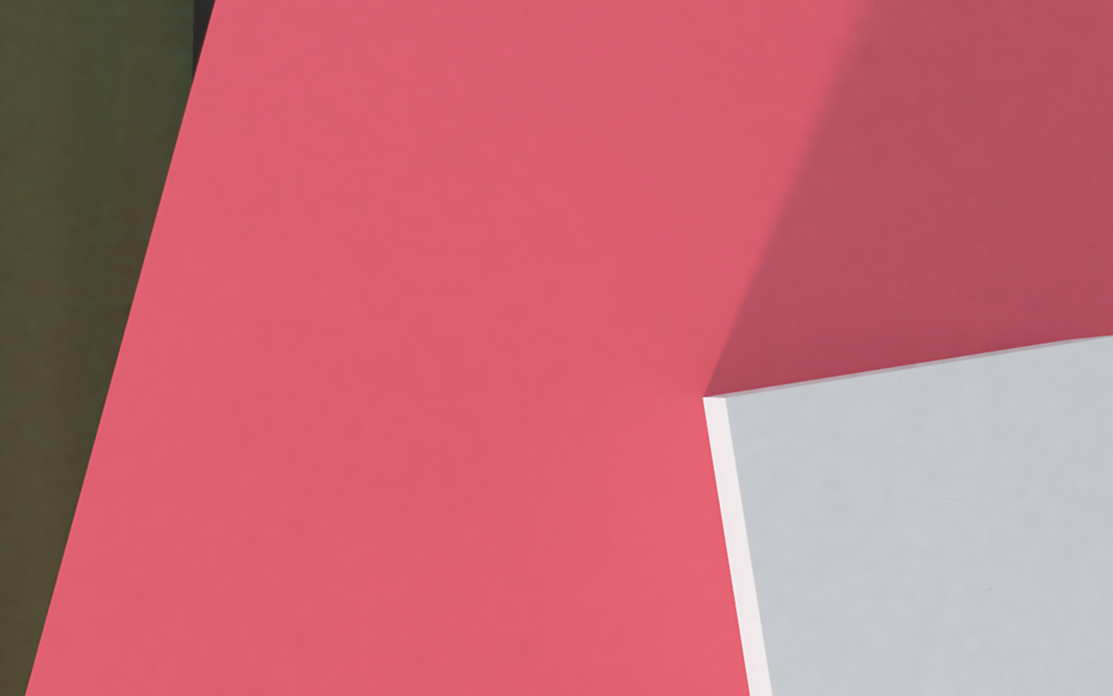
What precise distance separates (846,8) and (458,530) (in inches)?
3.28

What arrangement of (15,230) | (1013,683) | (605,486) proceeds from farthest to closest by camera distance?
(15,230), (605,486), (1013,683)

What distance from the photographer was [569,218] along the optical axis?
1.182ft

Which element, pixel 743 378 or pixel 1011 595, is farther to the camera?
pixel 743 378

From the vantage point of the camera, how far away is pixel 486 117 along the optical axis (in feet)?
1.183

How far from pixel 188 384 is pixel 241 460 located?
0.039 feet

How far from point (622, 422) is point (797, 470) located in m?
0.051

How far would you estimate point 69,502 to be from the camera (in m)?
0.671

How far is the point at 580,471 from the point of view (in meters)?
0.360

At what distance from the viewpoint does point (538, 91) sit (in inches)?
14.20

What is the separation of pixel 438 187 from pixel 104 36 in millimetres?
368

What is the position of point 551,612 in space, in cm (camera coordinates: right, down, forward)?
(-0.1, 3.4, 36.0)

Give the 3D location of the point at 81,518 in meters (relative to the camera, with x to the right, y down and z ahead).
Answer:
(-0.061, 0.022, 0.360)

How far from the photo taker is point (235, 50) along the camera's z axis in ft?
1.183

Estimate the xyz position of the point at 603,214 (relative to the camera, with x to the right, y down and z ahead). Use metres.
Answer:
(0.006, -0.017, 0.360)

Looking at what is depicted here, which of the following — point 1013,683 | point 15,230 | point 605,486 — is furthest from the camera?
point 15,230

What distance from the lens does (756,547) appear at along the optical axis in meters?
0.313

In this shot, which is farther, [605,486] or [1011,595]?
[605,486]

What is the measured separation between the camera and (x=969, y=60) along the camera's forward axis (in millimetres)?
361

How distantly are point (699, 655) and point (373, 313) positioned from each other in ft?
0.198

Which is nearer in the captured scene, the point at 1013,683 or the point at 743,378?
the point at 1013,683

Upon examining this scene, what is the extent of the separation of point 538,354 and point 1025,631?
78mm

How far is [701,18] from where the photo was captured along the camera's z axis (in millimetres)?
361
